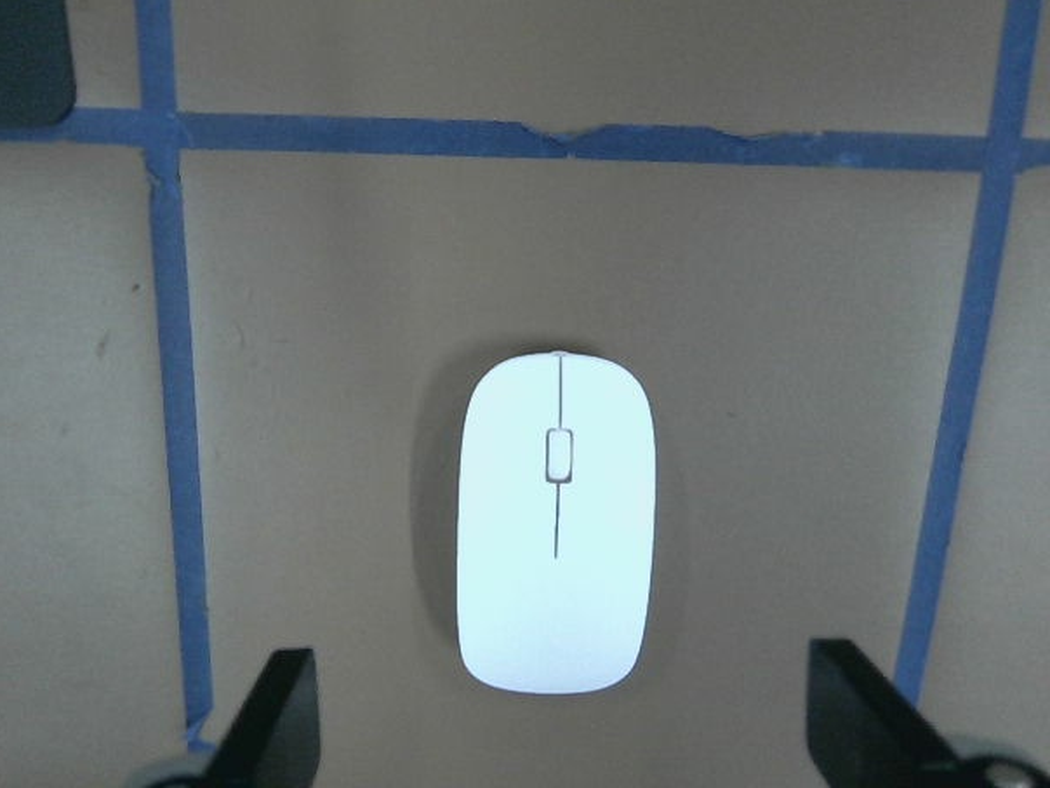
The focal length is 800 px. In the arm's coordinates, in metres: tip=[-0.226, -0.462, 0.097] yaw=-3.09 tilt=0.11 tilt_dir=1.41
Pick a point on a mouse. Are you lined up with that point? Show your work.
Mouse: at (557, 456)
Going straight down, the gripper lands at: (545, 521)
Error right in the picture: about 0.004 m
Error up in the picture: about 0.019 m
Picture right, in the arm's axes = (cos(yaw), sin(yaw)) = (cos(-3.09), sin(-3.09)) = (-0.999, -0.052)
Picture up, in the arm's axes = (-sin(yaw), cos(yaw)) = (0.052, -0.999)
Move = error right * picture right + error up * picture up = 0.004 * (-0.999, -0.052) + 0.019 * (0.052, -0.999) = (-0.003, -0.019) m
New position = tip + move = (-0.226, -0.462) + (-0.003, -0.019) = (-0.229, -0.481) m
Distance to move = sqrt((-0.003)^2 + (-0.019)^2) = 0.019 m
Lined up (within 0.02 m)? 0.019 < 0.02, so yes
